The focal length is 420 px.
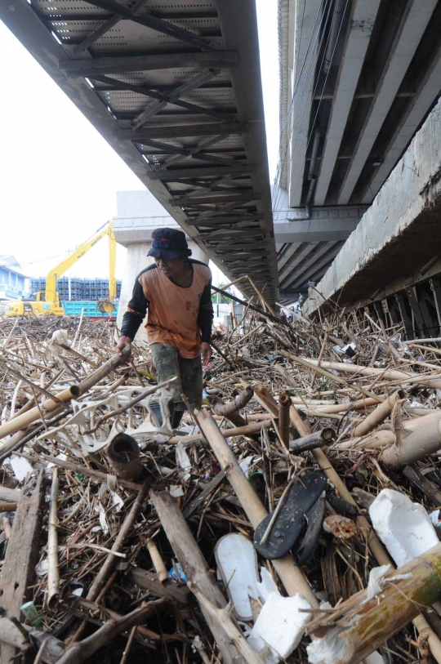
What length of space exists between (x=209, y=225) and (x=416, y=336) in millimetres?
5602

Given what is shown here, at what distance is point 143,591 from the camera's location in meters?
2.03

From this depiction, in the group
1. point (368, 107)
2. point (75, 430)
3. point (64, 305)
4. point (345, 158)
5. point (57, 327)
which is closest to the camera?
point (75, 430)

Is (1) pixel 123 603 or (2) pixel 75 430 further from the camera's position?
(2) pixel 75 430

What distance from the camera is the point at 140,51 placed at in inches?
190

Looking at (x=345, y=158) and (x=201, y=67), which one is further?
(x=345, y=158)

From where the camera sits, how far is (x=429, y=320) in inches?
298

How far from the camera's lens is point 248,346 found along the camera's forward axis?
7.42 meters

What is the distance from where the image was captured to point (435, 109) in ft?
11.3

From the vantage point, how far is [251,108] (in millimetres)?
5777

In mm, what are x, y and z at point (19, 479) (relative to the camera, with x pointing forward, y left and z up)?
(3160, 1505, -1099)

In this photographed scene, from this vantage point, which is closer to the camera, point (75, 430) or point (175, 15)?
point (75, 430)

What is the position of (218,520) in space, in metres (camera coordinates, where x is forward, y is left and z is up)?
(2.28, 0.01, -1.02)

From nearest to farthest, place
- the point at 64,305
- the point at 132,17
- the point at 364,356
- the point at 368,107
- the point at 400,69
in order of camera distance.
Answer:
the point at 132,17 < the point at 364,356 < the point at 400,69 < the point at 368,107 < the point at 64,305

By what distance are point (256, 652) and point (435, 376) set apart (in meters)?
2.07

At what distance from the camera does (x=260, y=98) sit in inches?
218

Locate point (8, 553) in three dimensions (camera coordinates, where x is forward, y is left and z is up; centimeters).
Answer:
(225, 113, -118)

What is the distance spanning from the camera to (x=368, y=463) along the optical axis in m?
2.52

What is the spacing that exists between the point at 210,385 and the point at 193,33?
3.93m

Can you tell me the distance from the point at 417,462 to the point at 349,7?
22.3ft

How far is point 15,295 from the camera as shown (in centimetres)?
6562

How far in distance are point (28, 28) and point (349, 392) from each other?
467 centimetres

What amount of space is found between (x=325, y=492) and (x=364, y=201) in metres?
15.1
